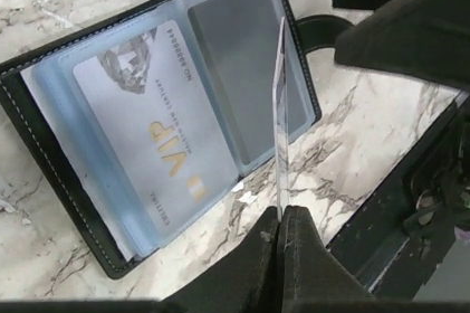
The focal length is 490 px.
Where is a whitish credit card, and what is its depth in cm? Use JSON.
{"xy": [140, 82], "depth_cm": 20.7}
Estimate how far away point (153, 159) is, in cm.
21.5
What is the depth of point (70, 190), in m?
0.196
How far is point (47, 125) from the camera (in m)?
0.184
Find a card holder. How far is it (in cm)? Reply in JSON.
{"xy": [195, 37], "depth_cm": 22.6}
